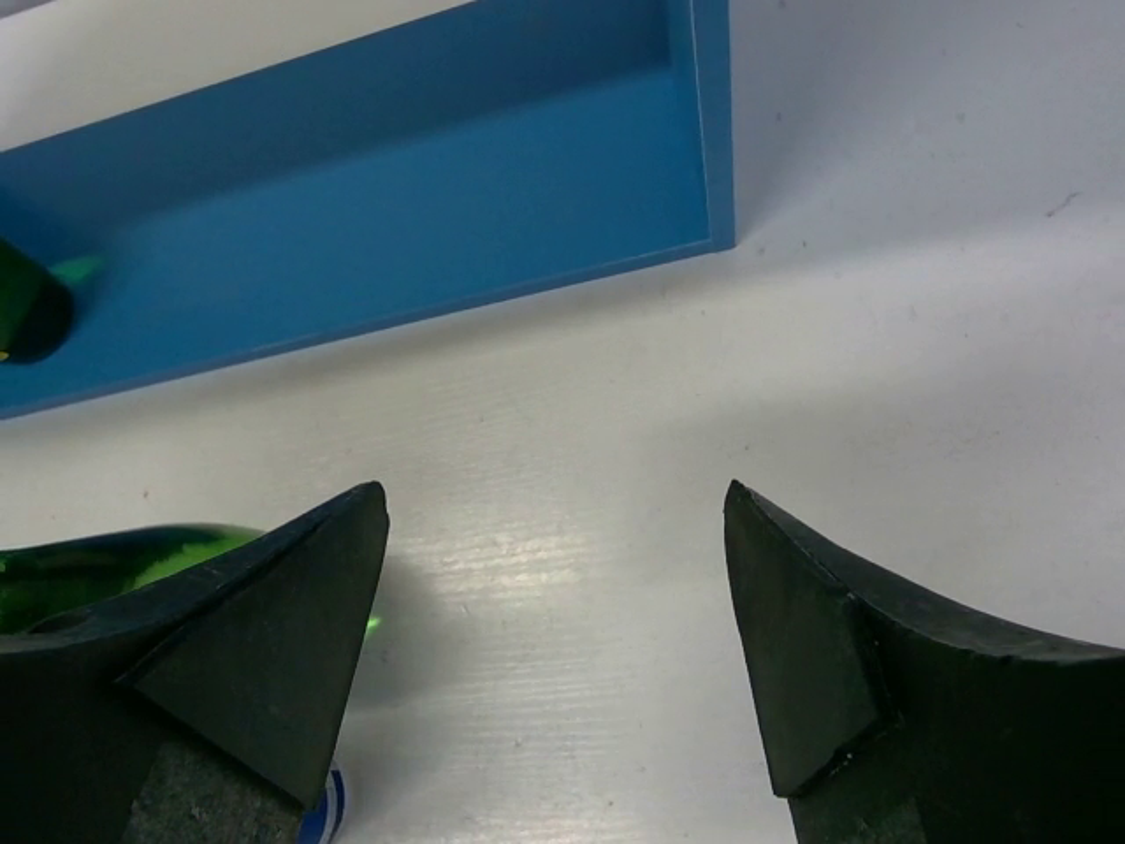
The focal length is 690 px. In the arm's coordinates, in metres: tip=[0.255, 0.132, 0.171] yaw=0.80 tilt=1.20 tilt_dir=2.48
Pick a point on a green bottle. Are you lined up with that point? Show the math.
Green bottle: at (37, 306)
Where the gripper would land, going straight down: (664, 572)
Gap right in the image ≈ -0.351 m
Gap up in the image ≈ 0.150 m
Image right, in the arm's axes = (cos(yaw), sin(yaw)) = (cos(0.80), sin(0.80)) = (0.697, 0.717)
Image up, in the arm's axes = (-sin(yaw), cos(yaw)) = (-0.717, 0.697)
Move = gap right · image right + gap up · image up = -0.351 · (0.697, 0.717) + 0.150 · (-0.717, 0.697) = (-0.352, -0.147) m
Target = tip + move = (0.255, 0.132) + (-0.352, -0.147) = (-0.097, -0.015) m
Length of the move = √((-0.352)² + (-0.147)²) = 0.381 m
Lined up (within 0.02 m)? 0.381 ≥ 0.02, so no
